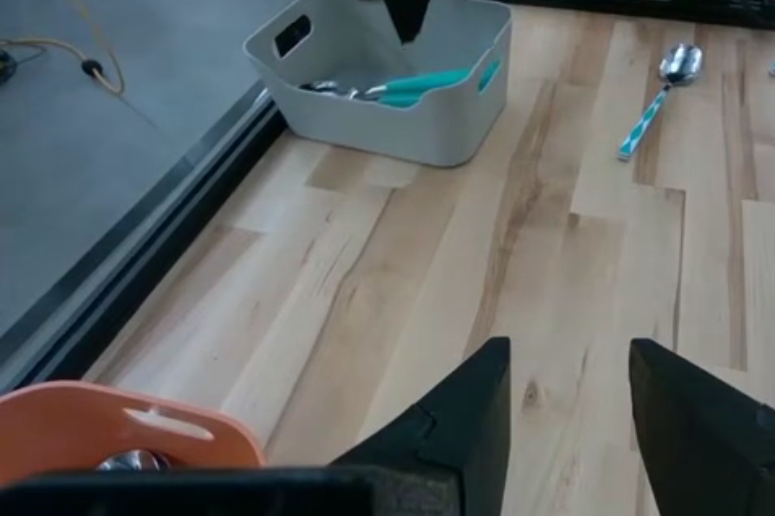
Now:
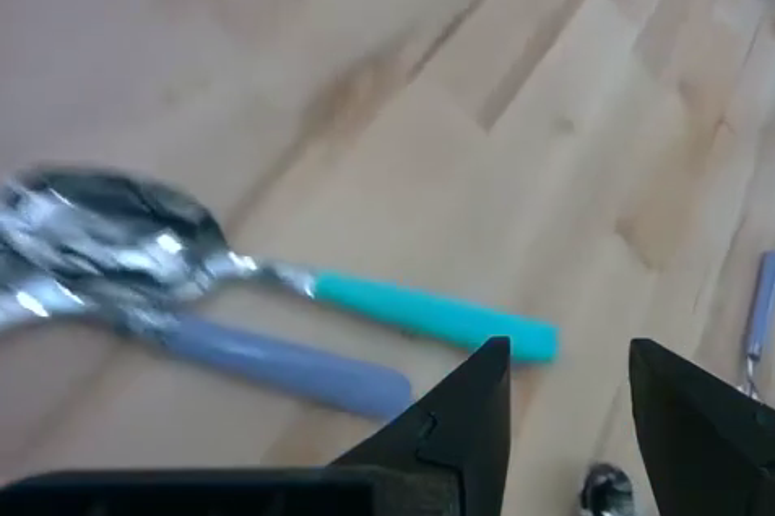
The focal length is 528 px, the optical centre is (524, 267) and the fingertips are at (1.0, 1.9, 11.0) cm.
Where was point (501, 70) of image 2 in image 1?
[724, 318]
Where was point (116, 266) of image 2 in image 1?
out of view
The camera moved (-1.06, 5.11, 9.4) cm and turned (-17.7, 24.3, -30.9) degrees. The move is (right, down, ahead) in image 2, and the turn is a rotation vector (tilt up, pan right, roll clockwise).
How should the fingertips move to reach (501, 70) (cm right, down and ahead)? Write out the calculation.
In image 1: (724, 318)
Lens distortion: small
Without the rotation = (724, 318) rotated by (17.7, -24.3, 30.9) degrees = (491, 193)
Parallax in y = 193 - 70 = 123 px
Pixels from centre = 193 - 267 = -74 px
Depth = (focal length × move down - pixels from centre × move ahead) / parallax = (528 × 5.11 - (-74) × 9.4) / 123 = (2698.08 - (-695.6)) / 123 = 3393.68 / 123 = 27.6 cm
Right of the camera = (x - centre x) × depth / focal length = (501 - 524) × 27.6 / 528 = -1.2 cm
Down from the camera = (y - centre y) × depth / focal length = (70 - 267) × 27.6 / 528 = -10.3 cm
Offset = (right, down, depth) - fingertips = (-1.2, -10.3, 27.6) - (1.0, 1.9, 11.0) = (-2.2, -12.2, 16.6) cm
Between the fingers? no
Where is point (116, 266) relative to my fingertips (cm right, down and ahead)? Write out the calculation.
In image 1: out of view, so can't triangulate
Depth by eye ≈ 15.4 cm
Right of the camera ≈ -12.1 cm
Down from the camera ≈ 0.0 cm
Offset = (right, down, depth) - fingertips = (-12.1, 0.0, 15.4) - (1.0, 1.9, 11.0) = (-13.1, -1.9, 4.4) cm
Between the fingers? no
